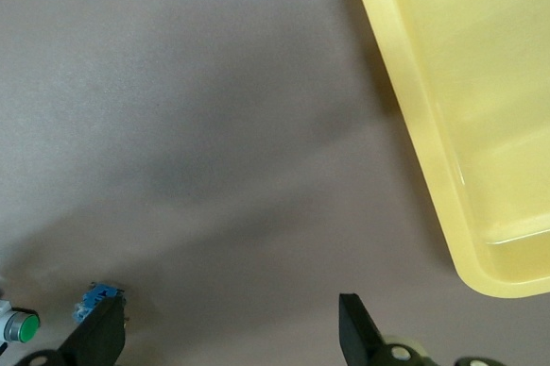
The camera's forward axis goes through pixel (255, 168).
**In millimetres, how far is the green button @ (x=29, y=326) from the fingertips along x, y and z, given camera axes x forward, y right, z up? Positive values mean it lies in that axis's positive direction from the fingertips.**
(199, -216, -99)

